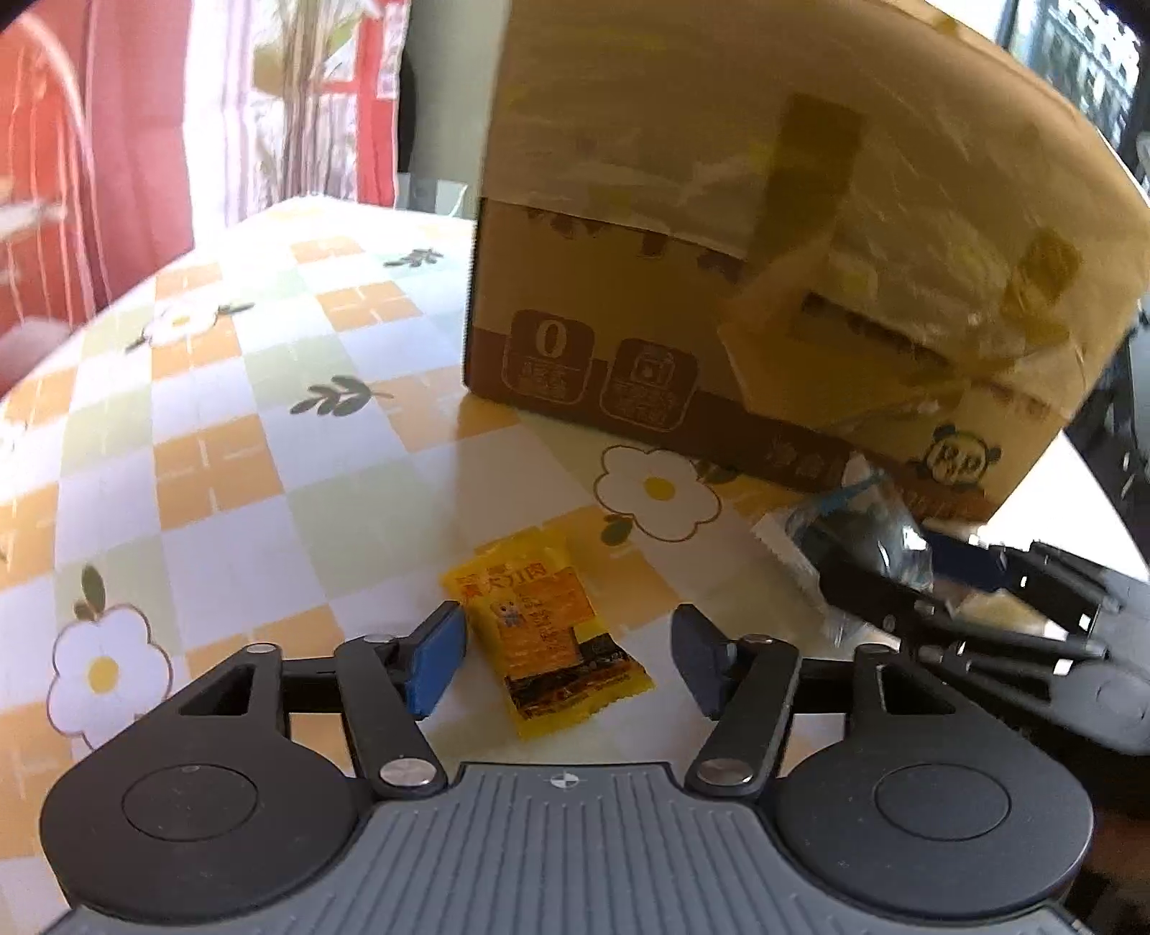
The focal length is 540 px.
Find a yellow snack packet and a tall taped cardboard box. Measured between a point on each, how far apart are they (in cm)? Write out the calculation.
Yellow snack packet: pixel (521, 592), depth ≈ 15.9 cm
Tall taped cardboard box: pixel (773, 238), depth ≈ 16.4 cm
Gap across the image ≈ 14.5 cm
Depth gap = 16.4 − 15.9 = 0.5 cm
Distance = √(gap across the image² + depth gap²) = √(14.5² + 0.5²) = 14.5 cm
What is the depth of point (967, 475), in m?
0.21
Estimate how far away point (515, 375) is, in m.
0.23
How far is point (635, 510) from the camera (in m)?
0.22
